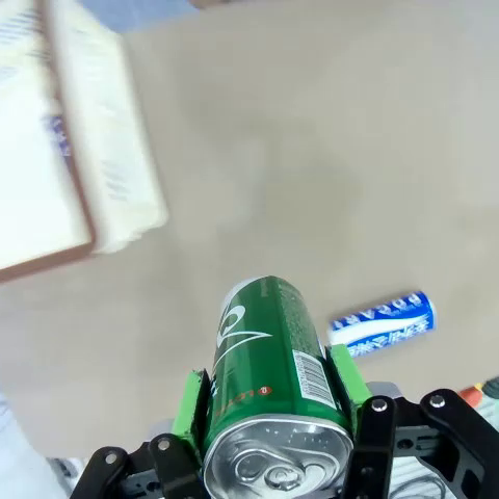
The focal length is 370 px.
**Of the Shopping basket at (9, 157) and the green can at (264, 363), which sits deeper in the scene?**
the Shopping basket

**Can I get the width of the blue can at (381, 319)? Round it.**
approximately 2 in

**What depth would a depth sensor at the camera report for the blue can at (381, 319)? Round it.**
approximately 17 in

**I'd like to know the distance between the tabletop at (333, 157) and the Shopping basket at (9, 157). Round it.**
approximately 17 in

